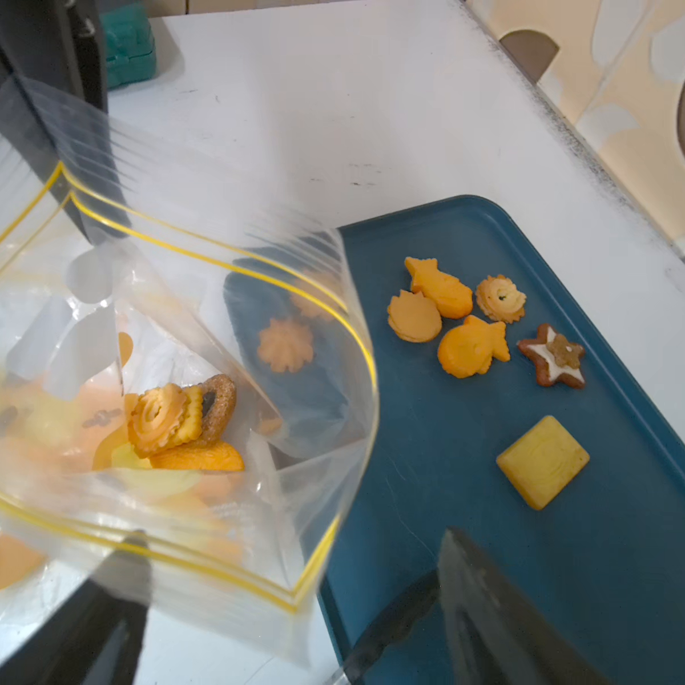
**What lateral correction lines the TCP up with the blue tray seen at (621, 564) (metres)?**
Around 0.206 m to the right.

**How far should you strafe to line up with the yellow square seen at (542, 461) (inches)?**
Maybe 6.5 in to the right.

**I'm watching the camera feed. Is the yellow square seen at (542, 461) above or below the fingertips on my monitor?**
The yellow square seen at (542, 461) appears above the fingertips in the picture.

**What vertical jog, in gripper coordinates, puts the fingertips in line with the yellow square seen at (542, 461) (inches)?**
You'd move 3.6 in down.

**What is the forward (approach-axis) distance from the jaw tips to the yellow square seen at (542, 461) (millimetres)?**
Estimated 129 mm.

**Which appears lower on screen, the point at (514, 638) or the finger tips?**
In the image, the point at (514, 638) appears lower than the finger tips.

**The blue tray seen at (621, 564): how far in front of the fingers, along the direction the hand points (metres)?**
0.094 m forward.

